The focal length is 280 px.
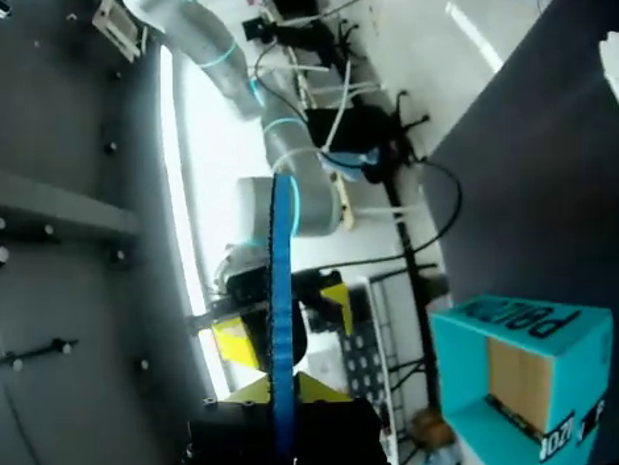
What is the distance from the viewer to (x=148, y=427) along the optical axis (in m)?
2.054

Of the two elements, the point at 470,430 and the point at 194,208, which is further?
the point at 194,208

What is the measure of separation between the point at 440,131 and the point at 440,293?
1537 mm

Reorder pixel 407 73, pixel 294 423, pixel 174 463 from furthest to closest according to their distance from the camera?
pixel 174 463, pixel 407 73, pixel 294 423

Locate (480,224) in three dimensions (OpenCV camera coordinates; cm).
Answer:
(39.5, -3.0, 55.9)

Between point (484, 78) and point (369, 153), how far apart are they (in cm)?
115.5

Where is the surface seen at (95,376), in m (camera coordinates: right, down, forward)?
(-1.948, 1.247, 1.717)

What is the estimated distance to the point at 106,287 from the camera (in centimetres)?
229.6

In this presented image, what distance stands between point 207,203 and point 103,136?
172.9 cm

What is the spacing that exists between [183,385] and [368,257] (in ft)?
8.756

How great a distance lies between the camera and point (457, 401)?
1.769 ft

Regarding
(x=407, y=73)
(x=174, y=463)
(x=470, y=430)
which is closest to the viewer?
(x=470, y=430)

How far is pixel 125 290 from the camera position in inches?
102.35

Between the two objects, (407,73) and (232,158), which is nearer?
(407,73)

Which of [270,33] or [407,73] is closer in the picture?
[407,73]

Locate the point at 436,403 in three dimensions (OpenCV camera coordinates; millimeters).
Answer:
(1650, 2063, 2732)

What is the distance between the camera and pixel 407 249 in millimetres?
3055

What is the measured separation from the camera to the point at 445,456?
6.518 ft

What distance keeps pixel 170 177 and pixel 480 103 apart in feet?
10.336

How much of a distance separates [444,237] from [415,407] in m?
3.150

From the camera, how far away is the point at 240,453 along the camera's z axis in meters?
0.060

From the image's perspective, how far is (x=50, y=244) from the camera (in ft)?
5.391

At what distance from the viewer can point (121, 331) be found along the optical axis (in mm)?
2321
